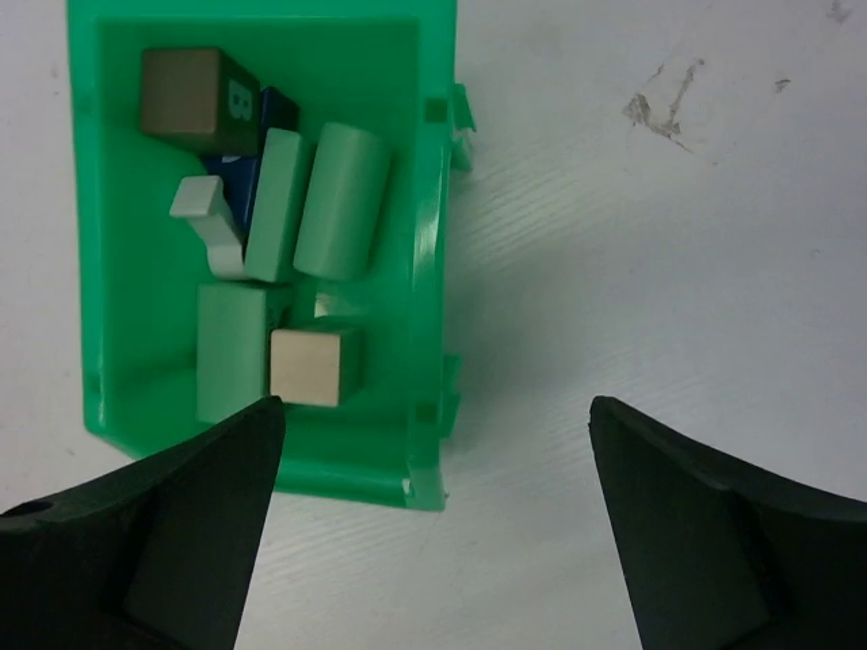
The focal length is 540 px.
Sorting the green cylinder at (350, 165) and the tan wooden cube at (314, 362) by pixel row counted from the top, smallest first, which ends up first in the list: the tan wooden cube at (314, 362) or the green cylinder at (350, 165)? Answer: the green cylinder
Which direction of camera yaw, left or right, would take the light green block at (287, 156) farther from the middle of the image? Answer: right
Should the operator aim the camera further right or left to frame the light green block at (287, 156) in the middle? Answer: left
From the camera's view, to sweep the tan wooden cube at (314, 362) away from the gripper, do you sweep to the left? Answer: yes
